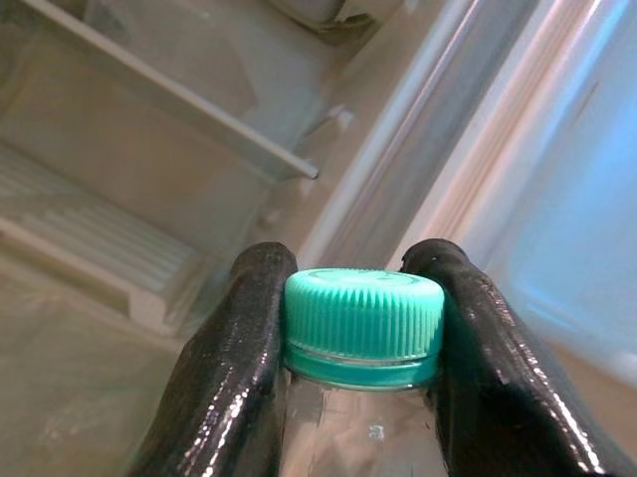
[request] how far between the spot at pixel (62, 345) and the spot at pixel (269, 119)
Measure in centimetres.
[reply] 40.0 centimetres
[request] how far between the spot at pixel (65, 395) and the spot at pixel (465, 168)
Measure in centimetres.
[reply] 35.8 centimetres
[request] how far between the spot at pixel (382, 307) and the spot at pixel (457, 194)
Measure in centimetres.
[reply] 13.0 centimetres
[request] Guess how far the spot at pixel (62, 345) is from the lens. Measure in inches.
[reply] 12.9 inches
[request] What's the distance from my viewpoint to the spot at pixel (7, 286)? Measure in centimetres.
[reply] 31.7 centimetres
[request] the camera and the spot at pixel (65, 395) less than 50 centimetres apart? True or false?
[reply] true
